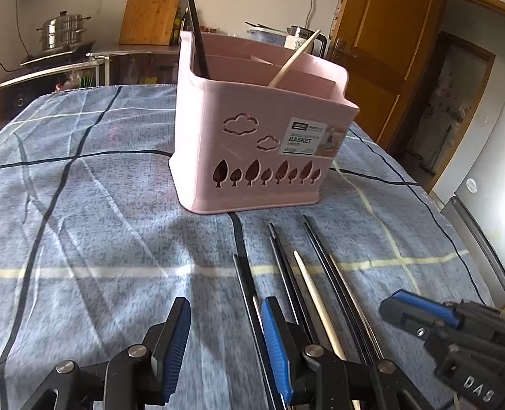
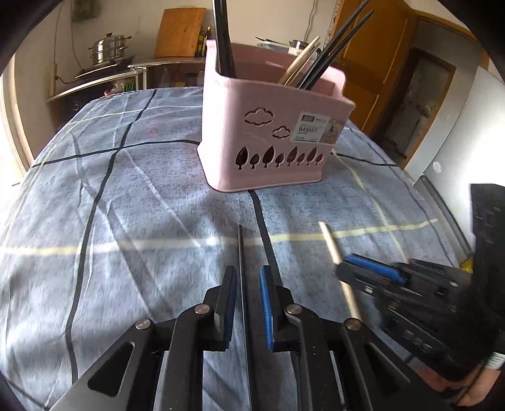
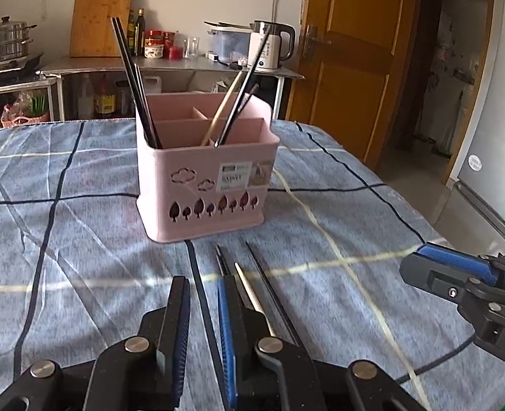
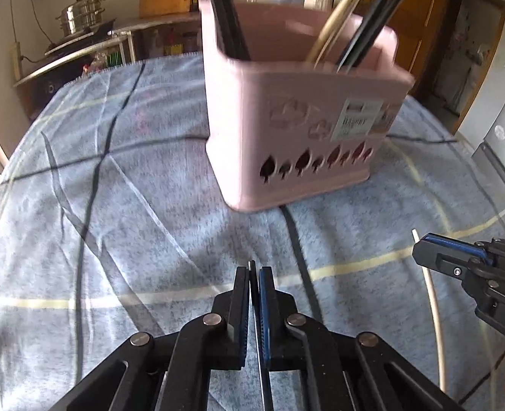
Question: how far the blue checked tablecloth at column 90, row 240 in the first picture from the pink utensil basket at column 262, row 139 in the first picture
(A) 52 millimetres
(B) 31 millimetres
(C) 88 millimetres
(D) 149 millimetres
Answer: (D) 149 millimetres

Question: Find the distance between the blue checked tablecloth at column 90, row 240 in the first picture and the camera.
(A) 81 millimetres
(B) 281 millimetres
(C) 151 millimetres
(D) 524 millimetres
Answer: (C) 151 millimetres

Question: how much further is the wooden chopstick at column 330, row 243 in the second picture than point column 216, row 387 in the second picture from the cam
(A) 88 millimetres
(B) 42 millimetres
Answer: (A) 88 millimetres

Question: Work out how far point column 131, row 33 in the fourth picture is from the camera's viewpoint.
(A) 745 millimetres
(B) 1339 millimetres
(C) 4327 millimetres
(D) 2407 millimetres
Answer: (A) 745 millimetres

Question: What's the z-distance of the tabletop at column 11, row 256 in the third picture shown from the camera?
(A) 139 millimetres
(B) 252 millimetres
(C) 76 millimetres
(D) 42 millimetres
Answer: (B) 252 millimetres

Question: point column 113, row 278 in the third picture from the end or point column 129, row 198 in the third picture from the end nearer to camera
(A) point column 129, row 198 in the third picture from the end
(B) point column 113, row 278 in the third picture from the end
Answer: (B) point column 113, row 278 in the third picture from the end

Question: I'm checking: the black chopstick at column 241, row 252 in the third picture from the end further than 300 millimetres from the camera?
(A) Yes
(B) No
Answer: (B) No

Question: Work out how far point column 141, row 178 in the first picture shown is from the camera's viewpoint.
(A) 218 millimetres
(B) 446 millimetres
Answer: (A) 218 millimetres

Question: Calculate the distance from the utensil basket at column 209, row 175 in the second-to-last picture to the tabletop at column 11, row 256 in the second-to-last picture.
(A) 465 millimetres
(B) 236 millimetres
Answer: (B) 236 millimetres

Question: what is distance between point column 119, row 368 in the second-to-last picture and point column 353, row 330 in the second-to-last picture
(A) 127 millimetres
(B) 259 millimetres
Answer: (B) 259 millimetres

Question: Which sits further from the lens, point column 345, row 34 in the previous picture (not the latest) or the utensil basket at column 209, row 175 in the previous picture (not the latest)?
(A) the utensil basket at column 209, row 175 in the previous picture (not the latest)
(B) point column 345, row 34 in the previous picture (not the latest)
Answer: (B) point column 345, row 34 in the previous picture (not the latest)

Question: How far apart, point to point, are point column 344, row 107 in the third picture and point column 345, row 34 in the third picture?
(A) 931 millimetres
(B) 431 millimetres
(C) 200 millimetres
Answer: (B) 431 millimetres

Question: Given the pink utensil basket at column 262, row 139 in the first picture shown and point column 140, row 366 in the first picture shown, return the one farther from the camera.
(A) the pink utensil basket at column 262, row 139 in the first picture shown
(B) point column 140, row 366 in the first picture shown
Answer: (A) the pink utensil basket at column 262, row 139 in the first picture shown

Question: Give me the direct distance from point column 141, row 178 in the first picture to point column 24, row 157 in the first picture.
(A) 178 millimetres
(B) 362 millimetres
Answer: (A) 178 millimetres

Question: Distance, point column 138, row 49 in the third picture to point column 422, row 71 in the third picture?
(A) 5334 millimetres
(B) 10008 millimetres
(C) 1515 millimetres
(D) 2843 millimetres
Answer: (D) 2843 millimetres

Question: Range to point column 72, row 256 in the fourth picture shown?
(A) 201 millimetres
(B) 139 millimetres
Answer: (B) 139 millimetres

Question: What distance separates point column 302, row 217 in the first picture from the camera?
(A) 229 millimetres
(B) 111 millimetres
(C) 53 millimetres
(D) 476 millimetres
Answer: (A) 229 millimetres

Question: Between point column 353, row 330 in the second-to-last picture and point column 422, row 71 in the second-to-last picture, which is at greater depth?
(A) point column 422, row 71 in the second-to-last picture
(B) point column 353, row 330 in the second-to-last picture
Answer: (A) point column 422, row 71 in the second-to-last picture

